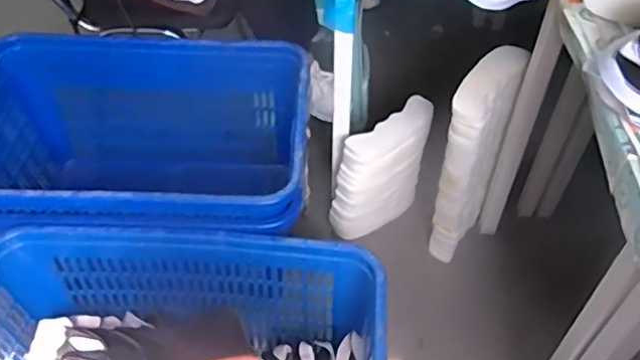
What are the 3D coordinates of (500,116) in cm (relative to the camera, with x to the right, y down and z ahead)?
(43.7, -15.4, 137.6)

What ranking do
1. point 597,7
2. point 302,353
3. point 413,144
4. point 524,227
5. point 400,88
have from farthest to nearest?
1. point 400,88
2. point 524,227
3. point 413,144
4. point 302,353
5. point 597,7

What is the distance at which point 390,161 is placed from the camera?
59.37 inches

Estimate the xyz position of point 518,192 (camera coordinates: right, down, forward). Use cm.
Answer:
(59.4, 3.8, 169.4)

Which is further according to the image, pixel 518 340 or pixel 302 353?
pixel 518 340

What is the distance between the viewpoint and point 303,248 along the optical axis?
1129 millimetres

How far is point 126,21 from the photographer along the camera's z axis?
1.54 m

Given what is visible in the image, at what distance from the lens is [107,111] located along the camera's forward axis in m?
1.64

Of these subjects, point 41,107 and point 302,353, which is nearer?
point 302,353

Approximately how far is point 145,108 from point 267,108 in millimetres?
355

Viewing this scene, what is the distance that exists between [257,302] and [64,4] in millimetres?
965

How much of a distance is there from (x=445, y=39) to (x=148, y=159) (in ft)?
4.27

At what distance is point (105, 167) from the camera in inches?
68.96

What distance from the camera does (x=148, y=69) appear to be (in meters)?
1.57

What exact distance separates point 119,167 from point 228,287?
2.291ft

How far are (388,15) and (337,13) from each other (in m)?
1.22

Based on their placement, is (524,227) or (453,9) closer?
(524,227)

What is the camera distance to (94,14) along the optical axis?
1.64m

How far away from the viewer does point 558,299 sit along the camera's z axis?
1.68 metres

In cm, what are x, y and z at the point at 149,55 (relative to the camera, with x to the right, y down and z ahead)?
(-43.5, -32.0, 153.8)

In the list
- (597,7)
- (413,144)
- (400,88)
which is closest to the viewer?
(597,7)

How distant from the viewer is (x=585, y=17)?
38.54 inches

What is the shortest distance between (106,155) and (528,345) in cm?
138.0
